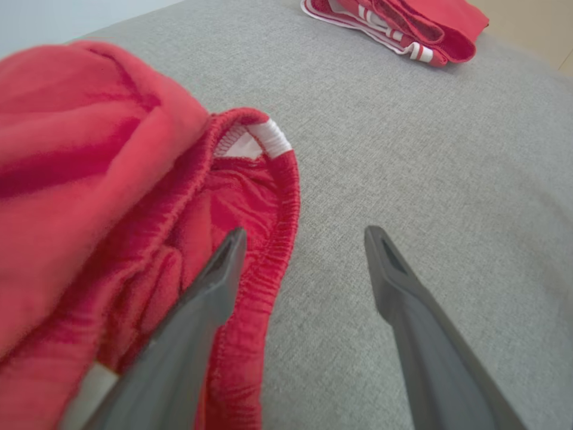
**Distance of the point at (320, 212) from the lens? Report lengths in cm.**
15.4 cm

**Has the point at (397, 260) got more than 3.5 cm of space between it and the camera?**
yes

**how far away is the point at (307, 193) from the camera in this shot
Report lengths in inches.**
6.3 in

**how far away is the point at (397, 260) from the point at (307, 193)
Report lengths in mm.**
83 mm

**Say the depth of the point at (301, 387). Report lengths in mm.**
109 mm

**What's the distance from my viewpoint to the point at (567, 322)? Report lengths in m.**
0.141 m

